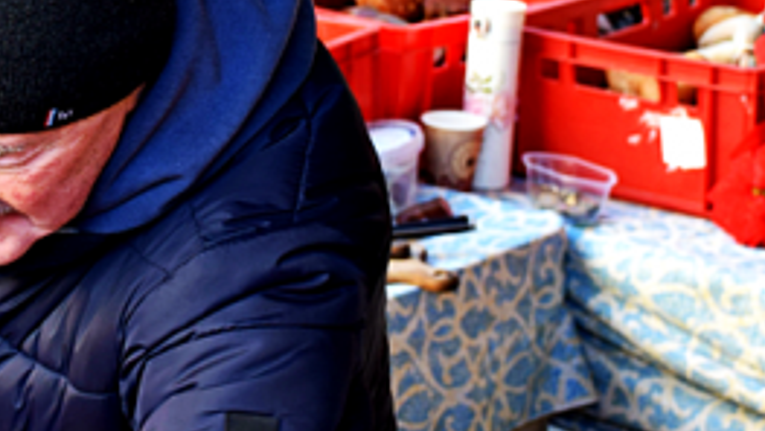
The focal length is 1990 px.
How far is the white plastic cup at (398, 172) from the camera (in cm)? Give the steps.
Endpoints: (386, 118), (411, 204)
Real size ≈ 15.4 cm
Apparent size = √((411 - 386)² + (204 - 118)²) = 90 px
Depth = focal length × real size / apparent size = 1990 × 15.4 / 90 = 340.5 cm
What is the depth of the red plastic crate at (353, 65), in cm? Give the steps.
Endpoints: (362, 21), (362, 117)
Real size ≈ 17.2 cm
Apparent size = 117 - 21 = 96 px
Depth = focal length × real size / apparent size = 1990 × 17.2 / 96 = 356.5 cm
